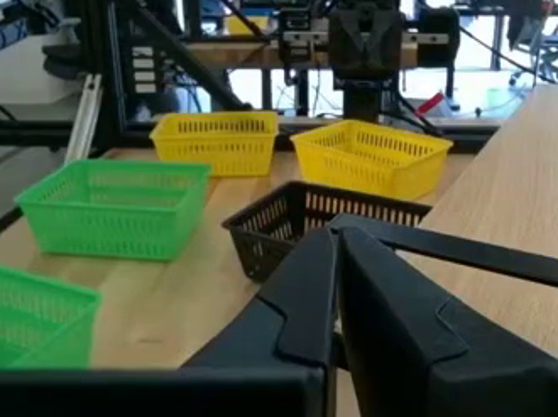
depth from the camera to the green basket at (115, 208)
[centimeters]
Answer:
Maybe 46.3cm.
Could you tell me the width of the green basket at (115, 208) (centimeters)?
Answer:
That'd be about 15.7cm.
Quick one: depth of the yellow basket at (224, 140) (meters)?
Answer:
The yellow basket at (224, 140) sits about 0.670m away.
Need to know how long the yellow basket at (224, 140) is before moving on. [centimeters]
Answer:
Around 14.1cm long.
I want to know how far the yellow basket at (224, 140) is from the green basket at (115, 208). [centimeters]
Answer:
Estimated: 22.7cm.
